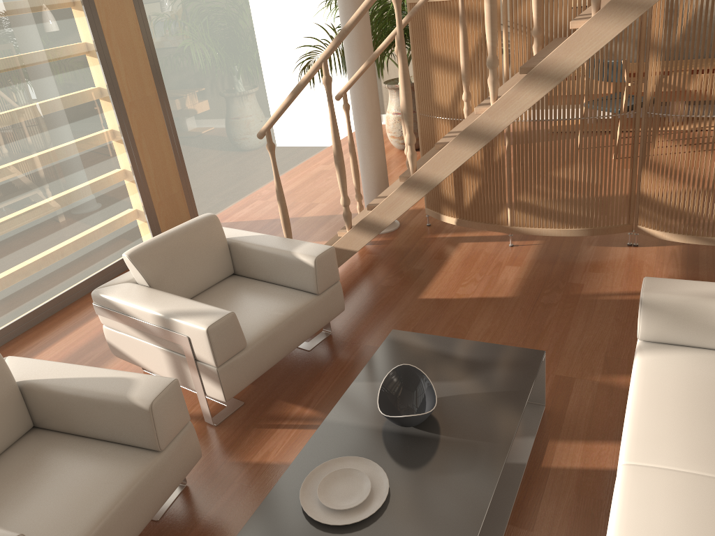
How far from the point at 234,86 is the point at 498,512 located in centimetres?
465

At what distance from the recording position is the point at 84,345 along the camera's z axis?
12.4 ft

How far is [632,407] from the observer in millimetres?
2104

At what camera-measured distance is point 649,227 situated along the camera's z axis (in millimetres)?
3853

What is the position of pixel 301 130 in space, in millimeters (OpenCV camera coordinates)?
(-611, -1518, 6818)

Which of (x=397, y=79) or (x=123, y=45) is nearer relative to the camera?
(x=123, y=45)

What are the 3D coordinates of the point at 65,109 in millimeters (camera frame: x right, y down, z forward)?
(-1970, -1066, 4175)

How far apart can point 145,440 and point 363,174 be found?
286 centimetres

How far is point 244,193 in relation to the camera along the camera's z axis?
6007mm

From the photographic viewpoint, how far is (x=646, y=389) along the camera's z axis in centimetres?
216

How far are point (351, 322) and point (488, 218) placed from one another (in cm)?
131

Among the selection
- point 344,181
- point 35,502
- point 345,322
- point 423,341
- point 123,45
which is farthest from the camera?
point 123,45

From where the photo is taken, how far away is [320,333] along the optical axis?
352 cm

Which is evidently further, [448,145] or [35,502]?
[448,145]

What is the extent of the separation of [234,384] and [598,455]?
154cm

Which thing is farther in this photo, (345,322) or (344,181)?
(345,322)

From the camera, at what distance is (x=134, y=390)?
223cm

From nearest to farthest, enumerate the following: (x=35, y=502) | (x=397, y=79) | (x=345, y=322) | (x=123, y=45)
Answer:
(x=35, y=502), (x=345, y=322), (x=123, y=45), (x=397, y=79)

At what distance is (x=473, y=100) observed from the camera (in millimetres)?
3956

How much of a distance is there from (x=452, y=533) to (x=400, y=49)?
6.76ft

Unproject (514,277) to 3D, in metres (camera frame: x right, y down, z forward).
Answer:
(0.97, 0.06, 3.83)

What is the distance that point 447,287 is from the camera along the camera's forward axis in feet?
12.5

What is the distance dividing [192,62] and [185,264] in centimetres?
269
